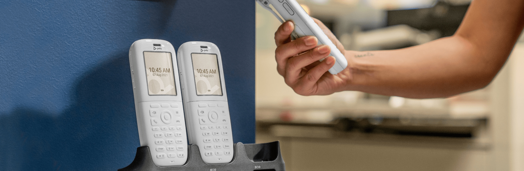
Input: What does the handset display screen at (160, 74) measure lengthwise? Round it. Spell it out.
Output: five centimetres
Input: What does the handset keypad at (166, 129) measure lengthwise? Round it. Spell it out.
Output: six centimetres
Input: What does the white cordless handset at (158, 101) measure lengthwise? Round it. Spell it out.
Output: fourteen centimetres
